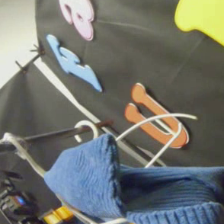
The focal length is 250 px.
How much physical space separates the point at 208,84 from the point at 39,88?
110.5 cm

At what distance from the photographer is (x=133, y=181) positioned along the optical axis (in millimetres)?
134

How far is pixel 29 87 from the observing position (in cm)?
143.9

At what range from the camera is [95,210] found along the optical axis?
127 mm

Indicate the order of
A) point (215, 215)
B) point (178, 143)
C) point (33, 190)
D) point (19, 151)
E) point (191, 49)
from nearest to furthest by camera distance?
point (215, 215)
point (19, 151)
point (191, 49)
point (178, 143)
point (33, 190)

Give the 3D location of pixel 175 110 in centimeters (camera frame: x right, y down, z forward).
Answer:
(20.1, -0.3, 75.4)

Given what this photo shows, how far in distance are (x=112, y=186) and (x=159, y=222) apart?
0.032 meters

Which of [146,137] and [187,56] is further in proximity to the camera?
[146,137]

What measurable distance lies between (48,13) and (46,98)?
553 mm

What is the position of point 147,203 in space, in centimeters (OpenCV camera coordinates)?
(1.4, 5.5, 12.1)

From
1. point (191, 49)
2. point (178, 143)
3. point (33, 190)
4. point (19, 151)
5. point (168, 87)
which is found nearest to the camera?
point (19, 151)

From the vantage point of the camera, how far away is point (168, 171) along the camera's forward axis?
0.135 m

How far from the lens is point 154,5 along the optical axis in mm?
523

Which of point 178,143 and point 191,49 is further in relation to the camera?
point 178,143

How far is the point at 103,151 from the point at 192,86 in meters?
0.539

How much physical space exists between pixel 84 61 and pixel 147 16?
18.84 inches

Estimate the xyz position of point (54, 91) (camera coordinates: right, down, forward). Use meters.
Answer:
(-0.346, -0.123, 1.411)

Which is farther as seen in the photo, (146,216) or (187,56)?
(187,56)

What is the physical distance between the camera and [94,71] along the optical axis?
3.252 feet

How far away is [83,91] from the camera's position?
1.219 meters

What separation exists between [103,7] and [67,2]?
226mm

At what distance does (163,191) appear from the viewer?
12.8 centimetres

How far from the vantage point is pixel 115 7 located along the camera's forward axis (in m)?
0.640
